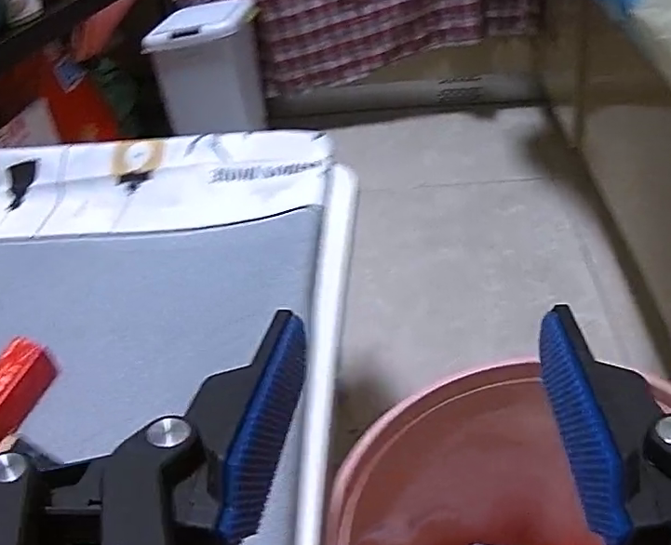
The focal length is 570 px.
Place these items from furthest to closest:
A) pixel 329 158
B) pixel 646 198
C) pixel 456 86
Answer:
pixel 456 86 → pixel 646 198 → pixel 329 158

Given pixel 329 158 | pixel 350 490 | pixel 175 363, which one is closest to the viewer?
pixel 350 490

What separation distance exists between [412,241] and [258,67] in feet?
1.848

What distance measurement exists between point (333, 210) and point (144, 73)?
94.0cm

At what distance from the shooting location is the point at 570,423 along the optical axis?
0.093 meters

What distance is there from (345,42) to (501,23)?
343mm

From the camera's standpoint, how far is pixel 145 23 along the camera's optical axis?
3.765ft

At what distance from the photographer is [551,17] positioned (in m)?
0.972

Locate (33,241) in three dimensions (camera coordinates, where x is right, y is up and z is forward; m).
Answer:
(-0.306, 0.020, 0.519)

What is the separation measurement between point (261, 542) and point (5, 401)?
0.201m

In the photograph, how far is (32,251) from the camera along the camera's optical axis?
50.5 centimetres

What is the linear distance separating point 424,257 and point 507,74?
0.583 meters

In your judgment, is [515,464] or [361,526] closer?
[361,526]

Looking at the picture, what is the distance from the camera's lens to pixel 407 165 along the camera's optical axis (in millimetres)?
1150

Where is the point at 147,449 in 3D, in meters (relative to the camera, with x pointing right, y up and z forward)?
(-0.028, -0.027, 0.079)

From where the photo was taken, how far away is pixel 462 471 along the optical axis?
405 mm

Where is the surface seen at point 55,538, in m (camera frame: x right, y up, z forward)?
(-0.044, -0.042, 0.073)

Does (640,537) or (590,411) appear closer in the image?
(640,537)

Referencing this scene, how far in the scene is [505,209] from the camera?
3.204ft

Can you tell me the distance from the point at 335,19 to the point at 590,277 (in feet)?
2.477

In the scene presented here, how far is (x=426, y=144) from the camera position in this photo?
119.9 cm

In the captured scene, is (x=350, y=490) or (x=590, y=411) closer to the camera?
(x=590, y=411)

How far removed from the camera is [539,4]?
3.355ft
